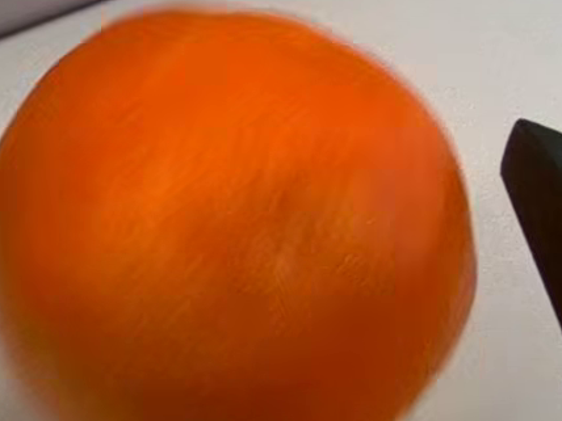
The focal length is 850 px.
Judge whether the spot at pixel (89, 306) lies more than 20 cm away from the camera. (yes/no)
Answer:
no
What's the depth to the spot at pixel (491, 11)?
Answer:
20.1 cm
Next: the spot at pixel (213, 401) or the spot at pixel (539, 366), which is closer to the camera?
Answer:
the spot at pixel (213, 401)
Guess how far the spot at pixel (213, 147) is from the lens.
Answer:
10.9 cm
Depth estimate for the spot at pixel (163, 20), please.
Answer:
12.1 cm
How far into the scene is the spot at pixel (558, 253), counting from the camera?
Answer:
12.1 cm
